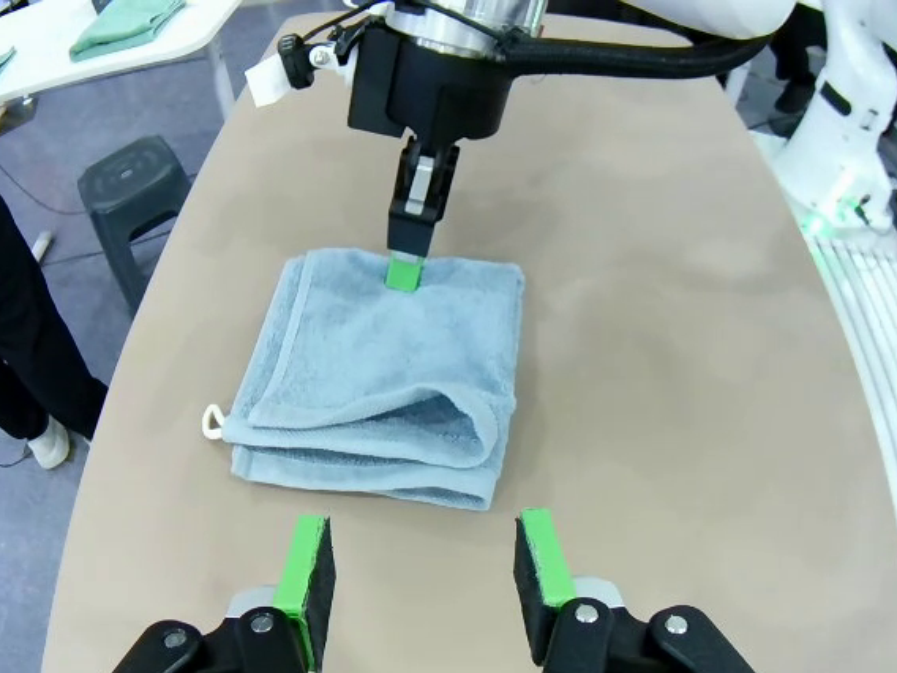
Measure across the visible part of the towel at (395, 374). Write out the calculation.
Physical span ≈ 18.3 cm
Edge pixels: (253, 357), (514, 390)
Span in the image = √((514 − 253)² + (390 − 357)²) = 263 px
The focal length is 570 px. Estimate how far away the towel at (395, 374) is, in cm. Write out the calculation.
Depth = focal length × physical span / span in the image = 570 × 18.3 / 263 = 39.7 cm
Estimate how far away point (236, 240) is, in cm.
45.9
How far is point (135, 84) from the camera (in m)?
2.360
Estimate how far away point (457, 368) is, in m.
0.380
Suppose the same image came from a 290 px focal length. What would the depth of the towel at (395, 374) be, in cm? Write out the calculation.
Depth = focal length × physical span / span in the image = 290 × 18.3 / 263 = 20.2 cm
